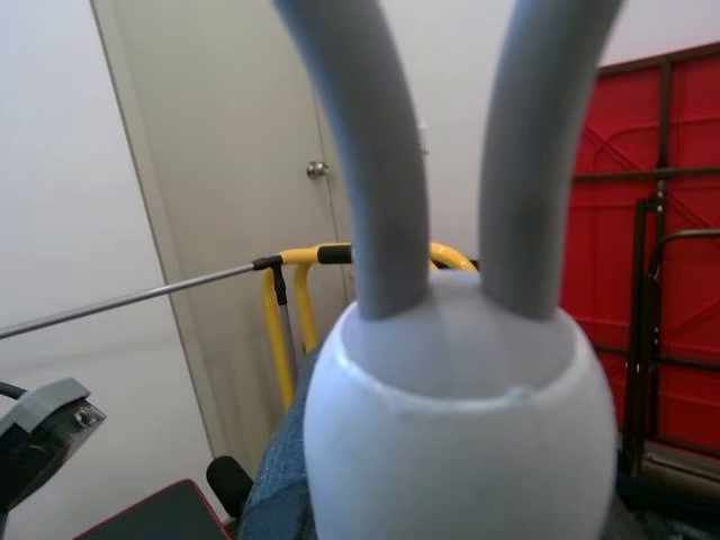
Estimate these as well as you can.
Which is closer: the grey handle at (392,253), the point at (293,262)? The grey handle at (392,253) is the nearer one.
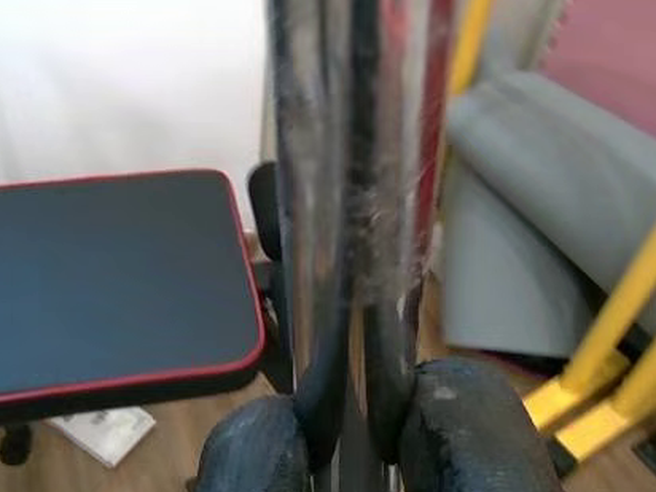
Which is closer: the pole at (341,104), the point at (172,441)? The pole at (341,104) is the nearer one.
